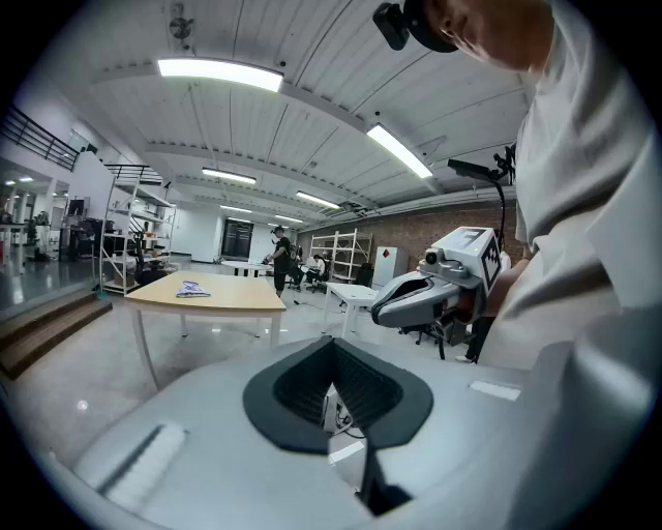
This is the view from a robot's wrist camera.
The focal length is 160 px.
Which is the closer of the two, point <374, 255> or point <377, 332>?
Options: point <374, 255> | point <377, 332>
=> point <377, 332>
Point <377, 332> is how far from point <327, 296>?
Options: 0.63m | 1.13m
=> 1.13m
How far do you reckon point <361, 252> is from point <243, 162>?
Options: 3.75m | 10.21m | 6.19m
=> 3.75m
